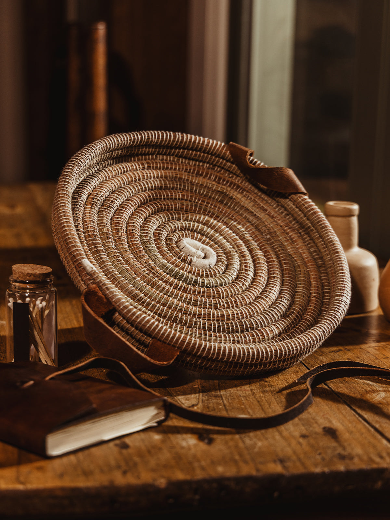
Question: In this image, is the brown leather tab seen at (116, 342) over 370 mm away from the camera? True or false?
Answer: true

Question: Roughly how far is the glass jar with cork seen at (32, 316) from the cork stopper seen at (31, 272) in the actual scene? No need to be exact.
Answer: The actual distance between the glass jar with cork seen at (32, 316) and the cork stopper seen at (31, 272) is close to 40 mm.

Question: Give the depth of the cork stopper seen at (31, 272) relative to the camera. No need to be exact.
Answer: The depth of the cork stopper seen at (31, 272) is 778 mm.

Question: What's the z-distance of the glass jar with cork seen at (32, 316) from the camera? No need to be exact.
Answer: Seen from the camera, the glass jar with cork seen at (32, 316) lies at a depth of 782 mm.

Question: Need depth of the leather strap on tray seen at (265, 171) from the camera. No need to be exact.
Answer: The distance between the lens and the leather strap on tray seen at (265, 171) is 898 mm.

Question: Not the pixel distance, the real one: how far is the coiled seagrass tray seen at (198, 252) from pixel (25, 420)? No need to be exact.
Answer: Measured in 3D, the distance from the coiled seagrass tray seen at (198, 252) to pixel (25, 420) is 254 mm.

